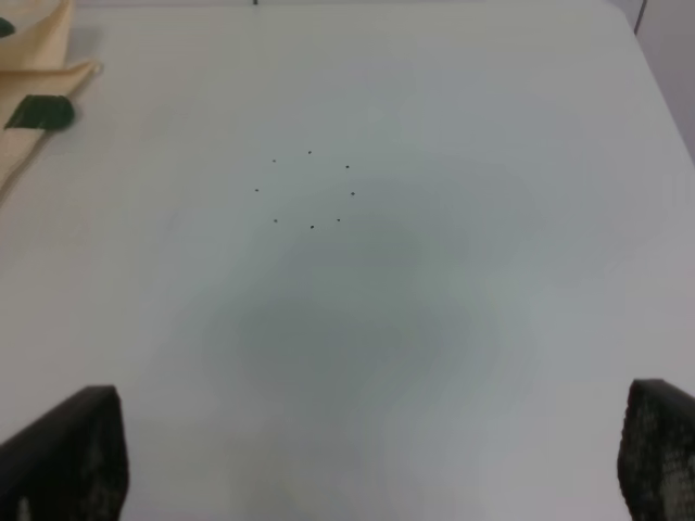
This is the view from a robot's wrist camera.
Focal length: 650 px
Question: depth of the surface at (176, 192)
Tell me briefly.
Answer: Around 538 mm.

Question: Is the surface at (586, 342) nearer the camera than the surface at (376, 135), or is it the reverse? Tell me briefly.
Answer: The surface at (586, 342), by the look of it.

Question: Report the depth value at the surface at (27, 279). Tell me briefly.
Answer: About 484 mm from the camera.

Question: Say the depth of the surface at (321, 64). Tell me briefly.
Answer: 647 mm.

Question: What distance separates the surface at (321, 64) from the surface at (176, 192)? Tell me briefly.
Answer: The distance is about 211 mm.

Question: Does the surface at (45, 29) fall at a range of less than 300 mm from the camera? Return a boolean.
Answer: False

Question: Determine whether the surface at (513, 282) is positioned at a distance of less than 770 mm from the camera. Return a boolean.
Answer: True

